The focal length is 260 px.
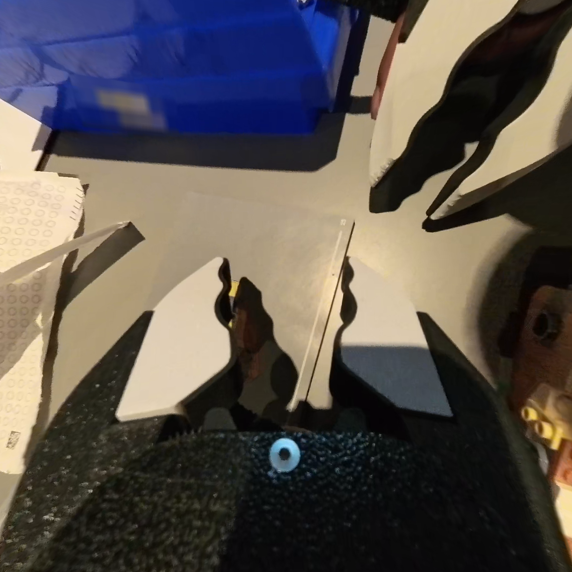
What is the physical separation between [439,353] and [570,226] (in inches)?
4.80

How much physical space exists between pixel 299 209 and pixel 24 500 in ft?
0.521

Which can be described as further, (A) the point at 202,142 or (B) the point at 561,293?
(A) the point at 202,142

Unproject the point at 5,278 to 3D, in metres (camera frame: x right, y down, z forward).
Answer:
(-0.184, -0.005, 0.170)

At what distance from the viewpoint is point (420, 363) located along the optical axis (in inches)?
2.84

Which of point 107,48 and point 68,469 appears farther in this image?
point 107,48

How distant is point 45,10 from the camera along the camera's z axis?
0.120 metres

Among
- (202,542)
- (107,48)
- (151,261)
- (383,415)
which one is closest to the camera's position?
(202,542)

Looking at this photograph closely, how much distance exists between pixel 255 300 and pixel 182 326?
0.081m

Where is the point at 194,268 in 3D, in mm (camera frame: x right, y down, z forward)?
(-64, -13, 180)

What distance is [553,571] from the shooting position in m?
0.040

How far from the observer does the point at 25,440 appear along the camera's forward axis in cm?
18.5

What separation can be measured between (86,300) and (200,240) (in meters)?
0.108

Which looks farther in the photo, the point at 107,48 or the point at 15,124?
the point at 15,124

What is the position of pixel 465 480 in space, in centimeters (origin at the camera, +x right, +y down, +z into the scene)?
(3.4, 3.7, 5.0)

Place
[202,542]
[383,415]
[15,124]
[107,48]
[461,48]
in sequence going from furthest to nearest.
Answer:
[15,124] → [107,48] → [461,48] → [383,415] → [202,542]

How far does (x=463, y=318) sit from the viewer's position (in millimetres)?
133

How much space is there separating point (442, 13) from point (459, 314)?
12.5cm

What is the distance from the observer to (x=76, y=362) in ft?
0.641

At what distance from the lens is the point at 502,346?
12.6 cm

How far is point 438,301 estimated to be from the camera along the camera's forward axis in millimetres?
138

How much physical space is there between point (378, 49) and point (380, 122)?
11.0cm

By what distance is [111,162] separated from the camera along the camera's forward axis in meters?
0.225
